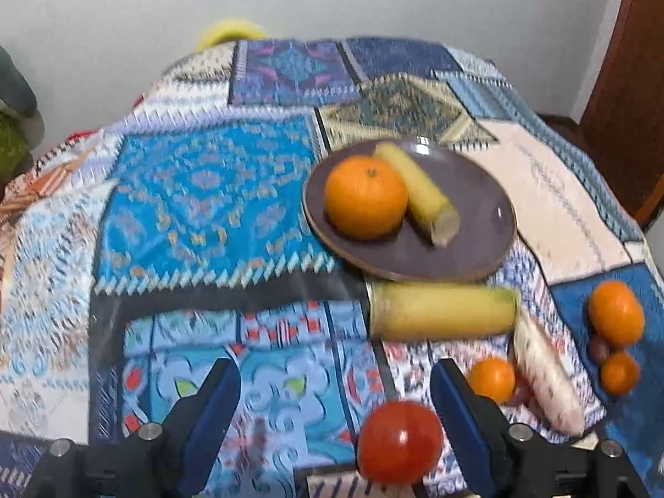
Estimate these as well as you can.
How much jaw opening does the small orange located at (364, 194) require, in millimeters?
About 65 millimeters

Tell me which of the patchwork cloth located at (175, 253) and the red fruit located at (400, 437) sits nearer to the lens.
The red fruit

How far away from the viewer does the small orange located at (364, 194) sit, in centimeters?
About 24.2 centimeters

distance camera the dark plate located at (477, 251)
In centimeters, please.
About 26.5 centimeters

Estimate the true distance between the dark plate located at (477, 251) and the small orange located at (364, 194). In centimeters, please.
About 10.8 centimeters

